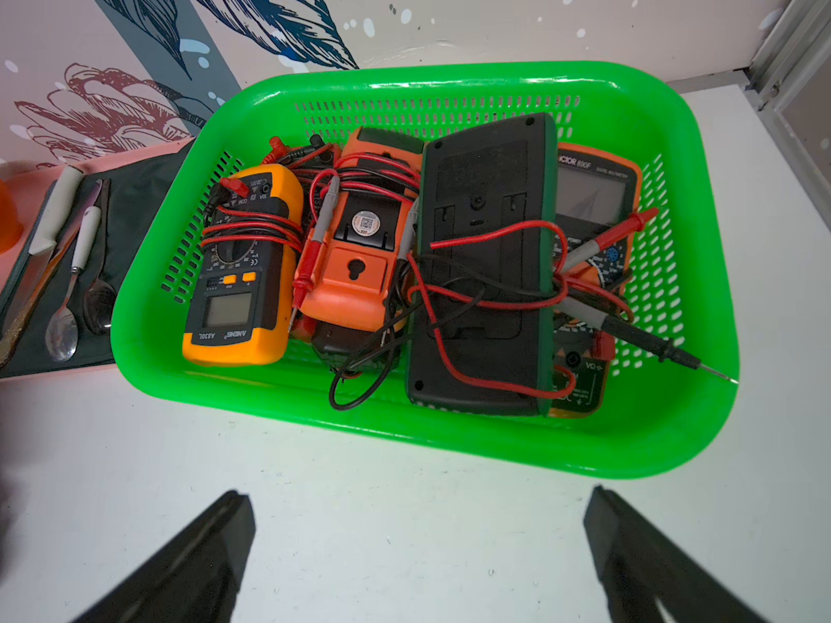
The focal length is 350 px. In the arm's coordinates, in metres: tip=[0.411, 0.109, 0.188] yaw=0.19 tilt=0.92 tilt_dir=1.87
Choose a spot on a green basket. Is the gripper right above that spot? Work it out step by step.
Green basket: at (454, 442)
Going straight down, the gripper lands at: (450, 497)
Offset right in the image ~ 0.008 m
Offset up in the image ~ 0.025 m
Image right, in the arm's axes = (cos(yaw), sin(yaw)) = (cos(0.19), sin(0.19)) = (0.982, 0.189)
Image up, in the arm's axes = (-sin(yaw), cos(yaw)) = (-0.189, 0.982)
Move = offset right * image right + offset up * image up = 0.008 * (0.982, 0.189) + 0.025 * (-0.189, 0.982) = (0.003, 0.026) m
Goal = tip + move = (0.411, 0.109) + (0.003, 0.026) = (0.414, 0.135) m
Length of the move = sqrt(0.003**2 + 0.026**2) = 0.026 m
Lined up (within 0.02 m)? 0.026 >= 0.02, so no
